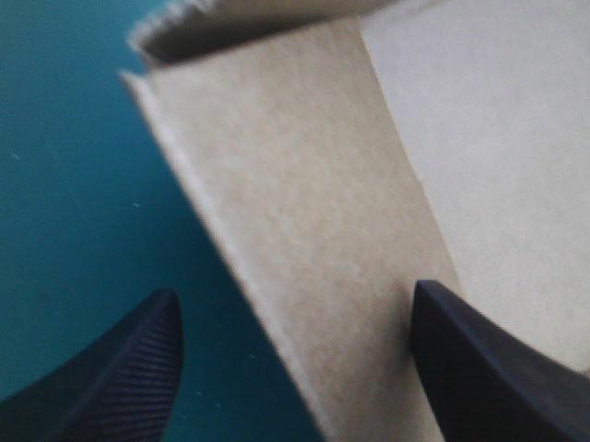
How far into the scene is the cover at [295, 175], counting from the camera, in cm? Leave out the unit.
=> 9.4
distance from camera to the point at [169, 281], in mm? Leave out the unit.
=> 190
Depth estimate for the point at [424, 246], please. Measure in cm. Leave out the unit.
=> 15.9
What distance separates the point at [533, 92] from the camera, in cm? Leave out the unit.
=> 17.4
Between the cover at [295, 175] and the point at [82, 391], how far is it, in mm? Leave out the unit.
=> 53
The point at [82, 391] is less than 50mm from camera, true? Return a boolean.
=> False
